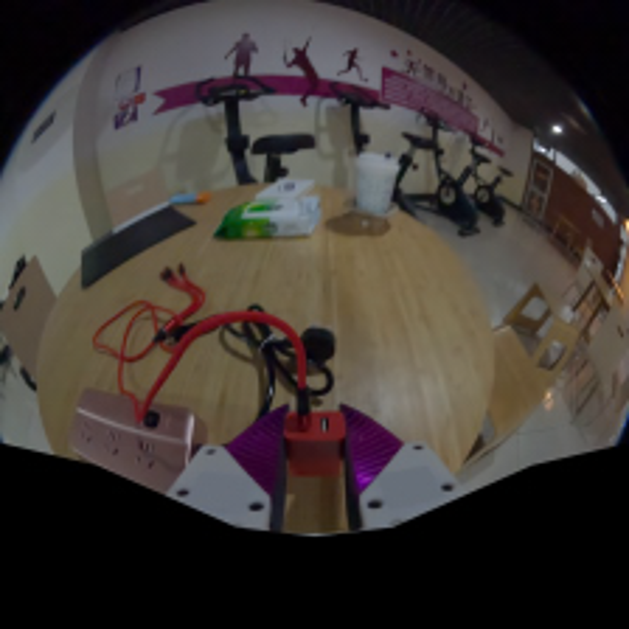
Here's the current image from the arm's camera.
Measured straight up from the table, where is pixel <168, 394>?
0.000 meters.
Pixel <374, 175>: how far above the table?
0.119 meters.
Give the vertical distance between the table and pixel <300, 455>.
0.062 meters.
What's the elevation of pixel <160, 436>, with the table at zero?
0.034 meters.
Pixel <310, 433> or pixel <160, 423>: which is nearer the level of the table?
Pixel <160, 423>.
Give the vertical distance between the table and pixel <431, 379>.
0.000 meters.
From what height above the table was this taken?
0.218 meters.
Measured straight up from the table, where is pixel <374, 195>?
0.076 meters.
